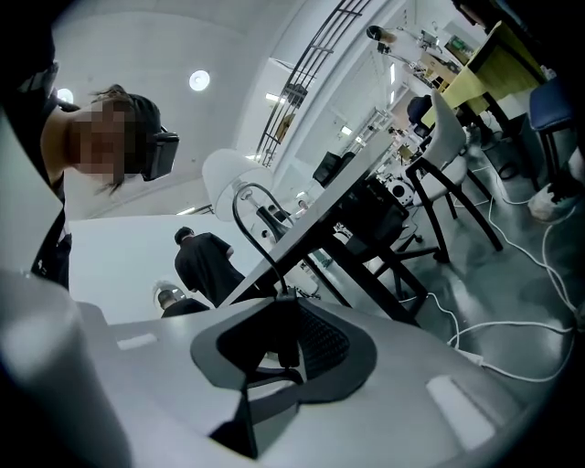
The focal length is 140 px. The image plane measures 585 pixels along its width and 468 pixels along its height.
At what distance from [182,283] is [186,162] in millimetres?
4211

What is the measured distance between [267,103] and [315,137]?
2211 millimetres

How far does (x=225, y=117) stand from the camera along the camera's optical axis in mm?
3339

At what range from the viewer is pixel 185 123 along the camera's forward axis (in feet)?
9.029

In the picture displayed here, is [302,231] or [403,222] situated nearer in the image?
[302,231]

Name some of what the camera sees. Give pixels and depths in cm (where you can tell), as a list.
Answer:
- lamp [228,177]: 31.2 cm
- power strip [470,357]

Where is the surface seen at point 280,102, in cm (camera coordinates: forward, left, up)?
(284.6, 25.4, 335.9)

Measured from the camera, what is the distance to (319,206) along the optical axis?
0.434ft

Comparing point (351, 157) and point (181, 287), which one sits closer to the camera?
point (351, 157)

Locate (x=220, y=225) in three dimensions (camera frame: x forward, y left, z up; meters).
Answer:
(2.439, 1.298, 0.107)

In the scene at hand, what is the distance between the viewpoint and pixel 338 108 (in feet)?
8.350

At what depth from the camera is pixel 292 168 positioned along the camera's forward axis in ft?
11.639

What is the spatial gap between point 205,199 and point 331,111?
5.222 meters

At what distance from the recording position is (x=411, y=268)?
0.830 meters

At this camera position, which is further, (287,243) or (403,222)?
(403,222)

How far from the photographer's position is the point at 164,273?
4.916 feet

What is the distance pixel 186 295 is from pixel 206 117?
4602 millimetres

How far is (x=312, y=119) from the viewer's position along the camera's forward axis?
250.3 centimetres
